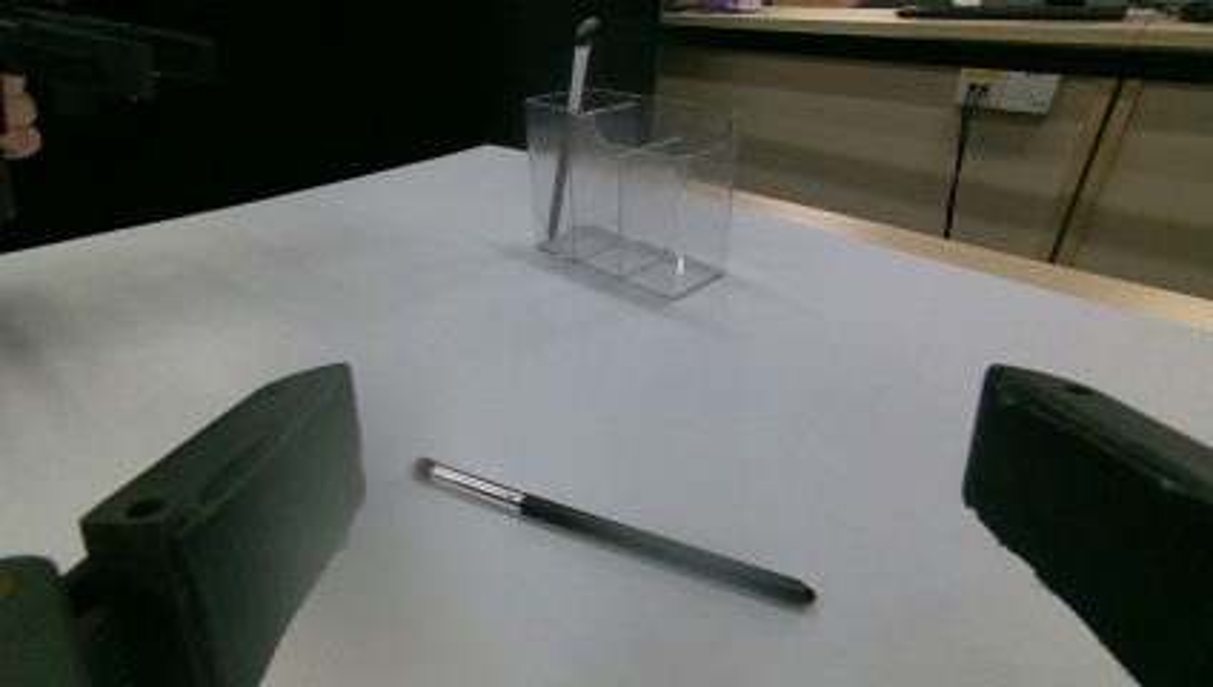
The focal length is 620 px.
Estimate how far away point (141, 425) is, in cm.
27.5
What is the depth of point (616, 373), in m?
0.305
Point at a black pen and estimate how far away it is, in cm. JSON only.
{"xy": [782, 588], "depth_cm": 19.4}
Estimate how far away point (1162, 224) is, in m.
1.160
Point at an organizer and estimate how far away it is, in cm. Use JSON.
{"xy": [633, 156], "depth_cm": 34.3}
